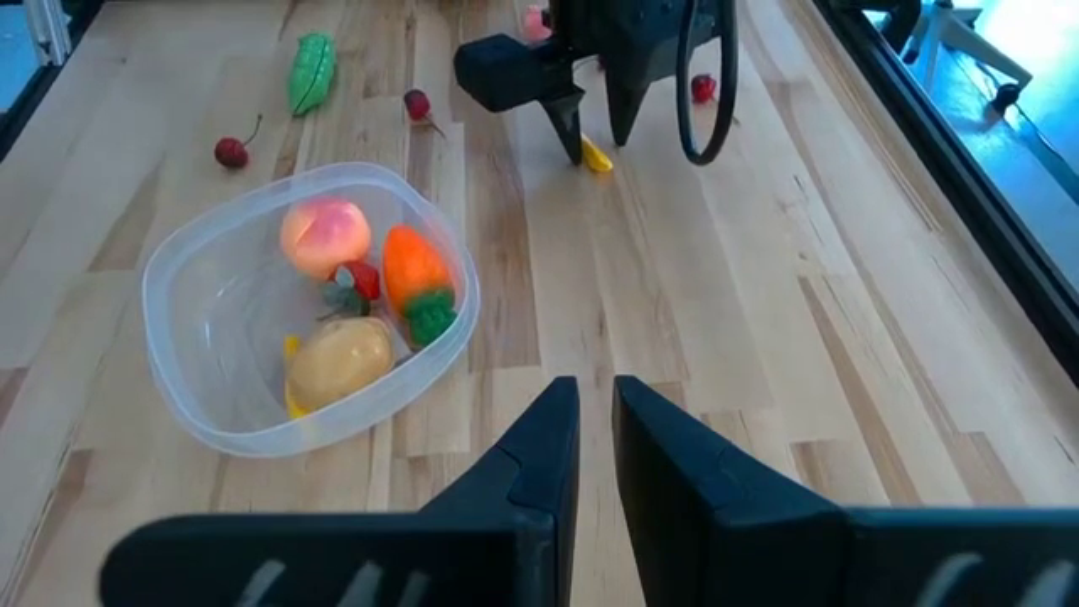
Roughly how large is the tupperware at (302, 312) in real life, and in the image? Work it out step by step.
Real size: about 19.5 cm
Edge pixels: (154, 374), (462, 246)
Apparent size = sqrt((462 - 154)^2 + (374 - 246)^2) = 334 px
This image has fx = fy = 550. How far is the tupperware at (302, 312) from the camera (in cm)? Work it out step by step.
Depth = focal length * real size / apparent size = 550 * 19.5 / 334 = 32.1 cm
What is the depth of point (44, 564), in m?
0.271
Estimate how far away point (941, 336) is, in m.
0.347
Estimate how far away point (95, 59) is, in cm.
50.0
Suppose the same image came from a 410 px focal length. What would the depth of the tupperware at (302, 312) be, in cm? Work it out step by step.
Depth = focal length * real size / apparent size = 410 * 19.5 / 334 = 23.9 cm
